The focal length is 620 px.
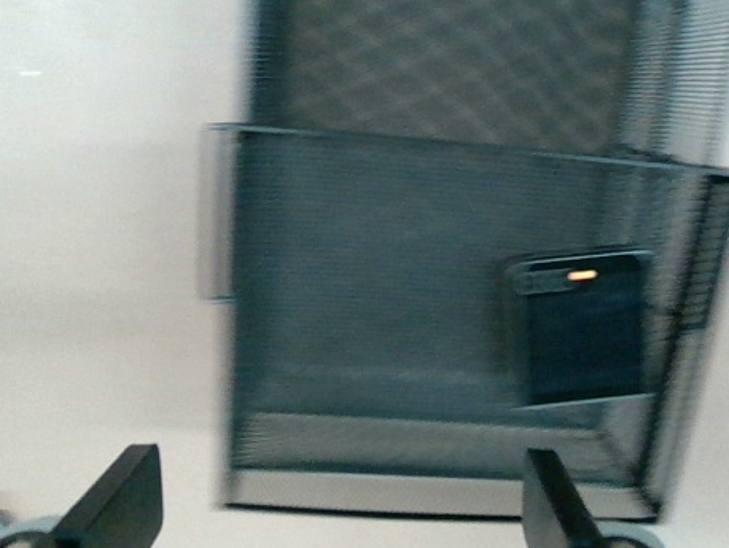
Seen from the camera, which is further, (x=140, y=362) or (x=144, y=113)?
(x=140, y=362)

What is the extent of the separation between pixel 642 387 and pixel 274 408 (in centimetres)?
23.7

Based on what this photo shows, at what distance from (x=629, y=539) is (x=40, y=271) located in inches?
17.31

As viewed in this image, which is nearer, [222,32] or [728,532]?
[222,32]

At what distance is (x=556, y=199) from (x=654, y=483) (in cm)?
18.9

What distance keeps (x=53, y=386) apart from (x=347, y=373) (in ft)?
0.726

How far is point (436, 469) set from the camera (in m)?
0.357

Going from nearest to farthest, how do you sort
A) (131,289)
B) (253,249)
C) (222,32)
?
1. (253,249)
2. (222,32)
3. (131,289)

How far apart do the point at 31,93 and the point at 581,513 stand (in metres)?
0.426

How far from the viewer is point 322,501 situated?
0.331 m

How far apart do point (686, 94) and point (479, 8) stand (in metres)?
0.141

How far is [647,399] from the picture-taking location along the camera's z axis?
354mm

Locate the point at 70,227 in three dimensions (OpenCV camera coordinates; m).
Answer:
(-0.206, -0.033, 0.437)

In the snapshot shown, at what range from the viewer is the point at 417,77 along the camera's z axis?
0.408 meters

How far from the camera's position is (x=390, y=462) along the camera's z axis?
14.09 inches

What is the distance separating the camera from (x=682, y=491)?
51.6 centimetres

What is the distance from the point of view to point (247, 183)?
0.303 m

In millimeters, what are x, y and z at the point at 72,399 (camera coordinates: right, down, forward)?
(-220, 94, 477)

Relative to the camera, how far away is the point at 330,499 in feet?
1.091

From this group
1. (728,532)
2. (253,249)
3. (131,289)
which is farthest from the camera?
(728,532)

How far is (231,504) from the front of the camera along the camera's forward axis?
1.065 ft

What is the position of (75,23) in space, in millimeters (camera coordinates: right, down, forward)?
(-187, -163, 396)
